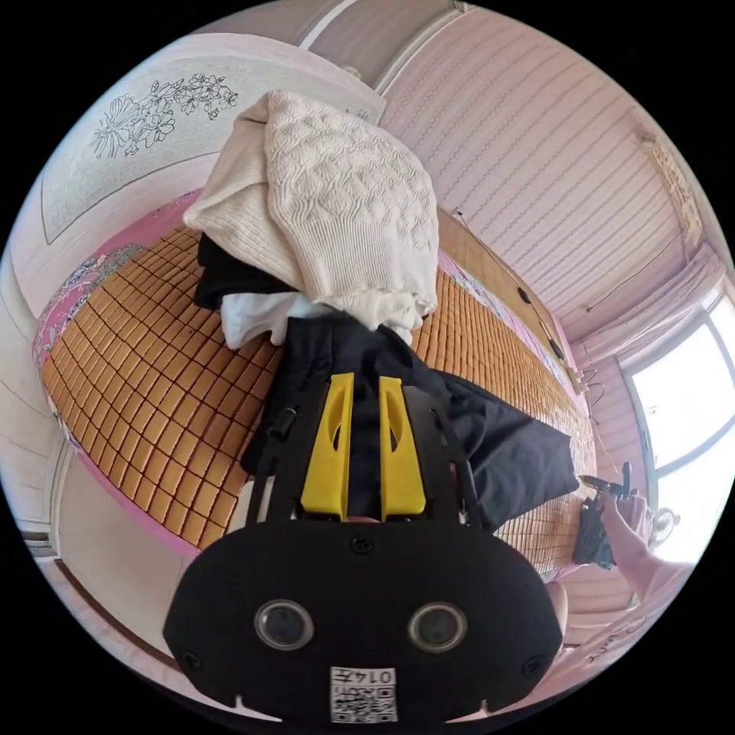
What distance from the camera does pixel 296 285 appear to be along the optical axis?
170mm

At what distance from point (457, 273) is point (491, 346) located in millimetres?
337

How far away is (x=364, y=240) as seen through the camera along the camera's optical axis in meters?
0.176

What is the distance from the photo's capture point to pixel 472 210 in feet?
4.132

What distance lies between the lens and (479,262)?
1007mm

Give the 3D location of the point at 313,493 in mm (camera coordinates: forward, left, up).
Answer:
(63, 18, -39)

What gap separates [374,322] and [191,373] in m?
0.248

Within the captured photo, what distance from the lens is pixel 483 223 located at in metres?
1.307

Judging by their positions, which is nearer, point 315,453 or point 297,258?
point 315,453

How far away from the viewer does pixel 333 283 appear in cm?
17.1

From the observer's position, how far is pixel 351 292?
18.3 cm

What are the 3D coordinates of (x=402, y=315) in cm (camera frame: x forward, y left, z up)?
(24.4, -3.8, 6.9)

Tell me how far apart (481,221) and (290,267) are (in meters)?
1.850

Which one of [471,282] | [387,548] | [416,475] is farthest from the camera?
[471,282]

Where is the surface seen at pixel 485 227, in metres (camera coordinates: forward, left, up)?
(1.327, -0.919, 1.167)

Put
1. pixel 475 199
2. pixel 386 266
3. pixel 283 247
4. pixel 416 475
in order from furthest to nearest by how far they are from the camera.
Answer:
pixel 475 199 → pixel 386 266 → pixel 283 247 → pixel 416 475

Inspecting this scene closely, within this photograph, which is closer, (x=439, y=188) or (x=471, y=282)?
(x=471, y=282)

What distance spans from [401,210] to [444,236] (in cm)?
95.4

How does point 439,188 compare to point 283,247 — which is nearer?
point 283,247

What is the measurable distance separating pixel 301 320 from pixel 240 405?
13.7 cm

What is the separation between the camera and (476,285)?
802 millimetres

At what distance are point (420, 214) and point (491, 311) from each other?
2.189ft

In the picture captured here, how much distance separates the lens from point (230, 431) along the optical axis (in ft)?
0.746
